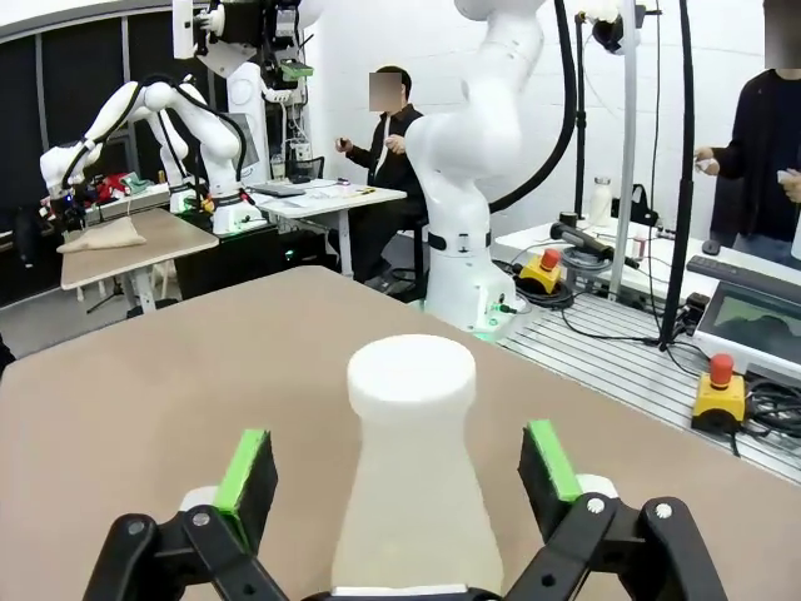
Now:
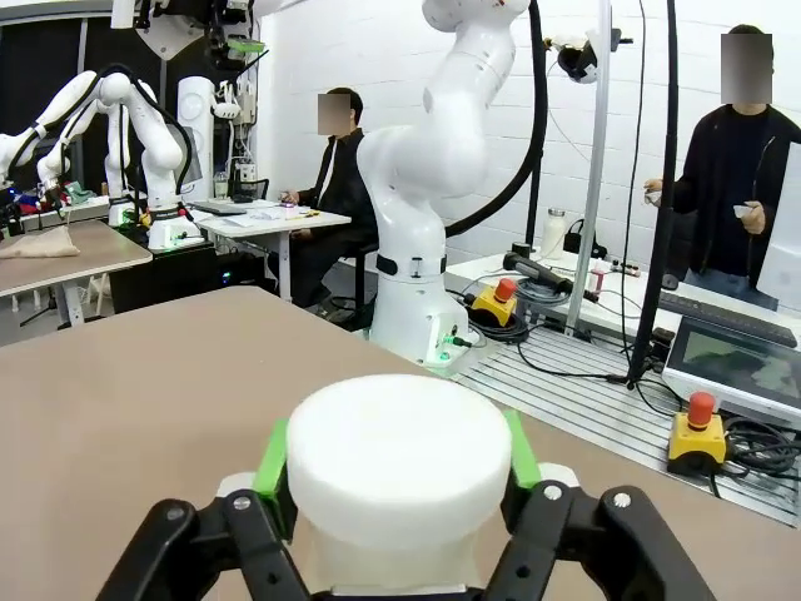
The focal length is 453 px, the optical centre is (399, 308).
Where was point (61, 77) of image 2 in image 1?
[107, 73]
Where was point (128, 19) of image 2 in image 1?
[189, 51]
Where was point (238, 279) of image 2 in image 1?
[300, 257]
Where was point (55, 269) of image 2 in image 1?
[123, 259]
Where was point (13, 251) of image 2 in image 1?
[80, 243]
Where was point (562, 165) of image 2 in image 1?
[605, 134]
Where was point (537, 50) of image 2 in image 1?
[563, 35]
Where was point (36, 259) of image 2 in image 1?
[104, 250]
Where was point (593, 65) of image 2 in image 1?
[627, 38]
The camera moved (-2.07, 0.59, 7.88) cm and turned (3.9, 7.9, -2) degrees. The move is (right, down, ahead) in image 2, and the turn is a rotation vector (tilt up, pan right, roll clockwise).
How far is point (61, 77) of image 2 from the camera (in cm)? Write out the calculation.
In image 1: (107, 73)
Lens distortion: too large to triangulate
Estimated depth ≈ 301.4 cm
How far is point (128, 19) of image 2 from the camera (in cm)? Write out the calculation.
In image 1: (189, 51)
Lens distortion: too large to triangulate
Estimated depth ≈ 31.3 cm
